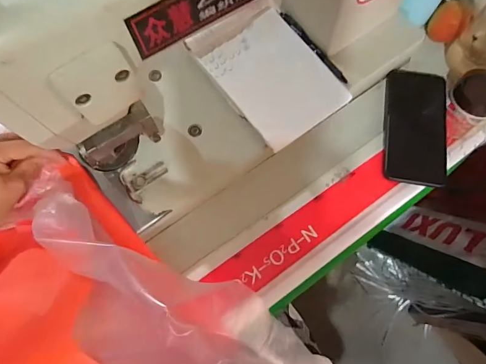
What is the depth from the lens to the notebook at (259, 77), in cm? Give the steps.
Edge pixels: (223, 21), (314, 128)
Physical span parallel to the image plane ≈ 18.3 cm
Span in pixels = √((314 - 223)² + (128 - 21)²) = 140 px
Focal length ≈ 350 px
Distance from the camera = focal length · physical span / span in pixels = 350 · 18.3 / 140 = 45.8 cm
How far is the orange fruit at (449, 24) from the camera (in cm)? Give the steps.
Edge pixels: (464, 1), (433, 42)
Physical span parallel to the image plane ≈ 7.4 cm
Span in pixels = √((464 - 433)² + (42 - 1)²) = 51 px
Distance from the camera = focal length · physical span / span in pixels = 350 · 7.4 / 51 = 50.8 cm
